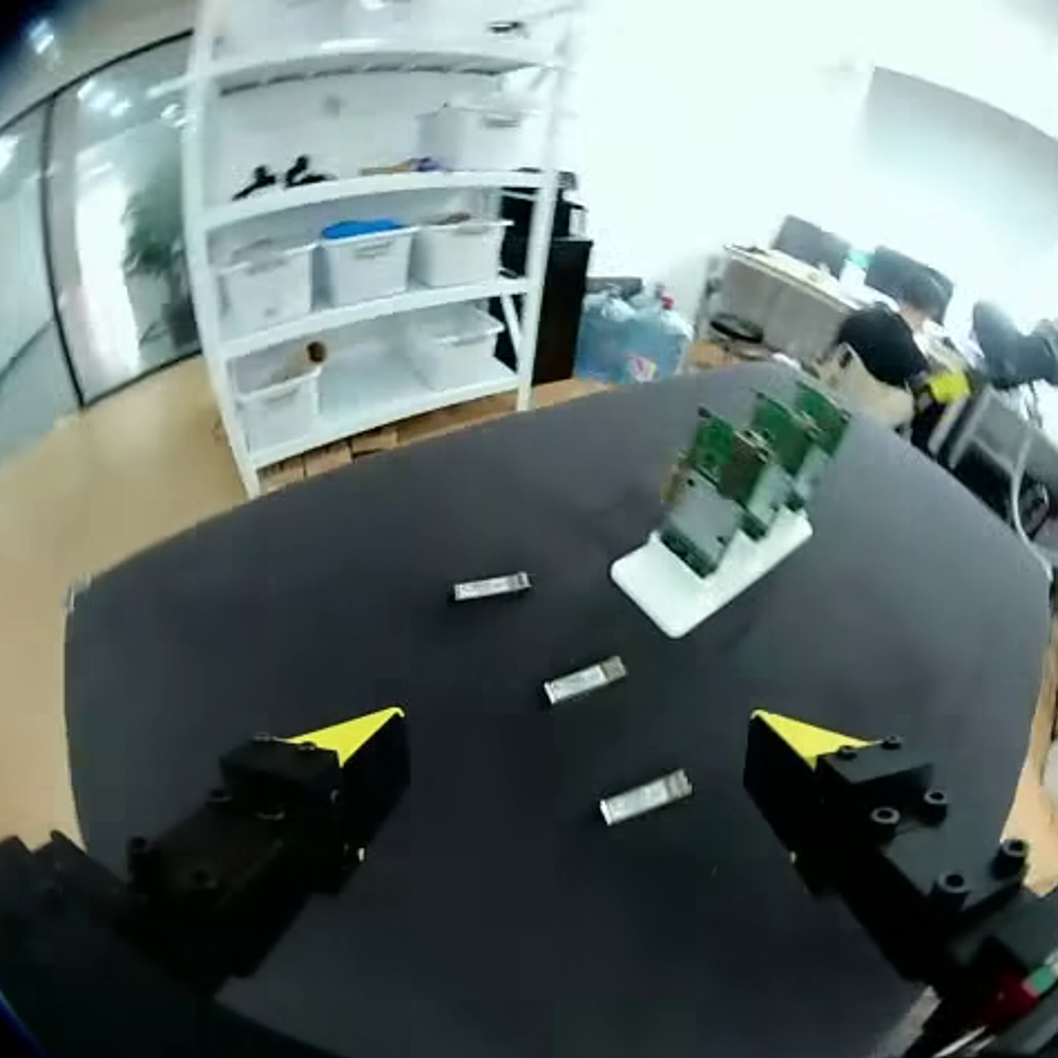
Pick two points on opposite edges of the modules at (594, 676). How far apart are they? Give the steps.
Real size ≈ 5.8 cm
Opposite edges: (544, 696), (624, 666)
Apparent size = sqrt((624 - 544)^2 + (696 - 666)^2) = 85 px
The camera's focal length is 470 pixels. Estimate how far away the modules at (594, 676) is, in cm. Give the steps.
Distance from the camera = focal length * real size / apparent size = 470 * 5.8 / 85 = 32.1 cm
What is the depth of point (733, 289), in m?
2.980
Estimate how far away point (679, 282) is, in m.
2.530
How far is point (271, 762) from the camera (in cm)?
6.3
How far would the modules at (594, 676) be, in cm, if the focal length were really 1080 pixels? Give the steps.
Distance from the camera = focal length * real size / apparent size = 1080 * 5.8 / 85 = 73.7 cm
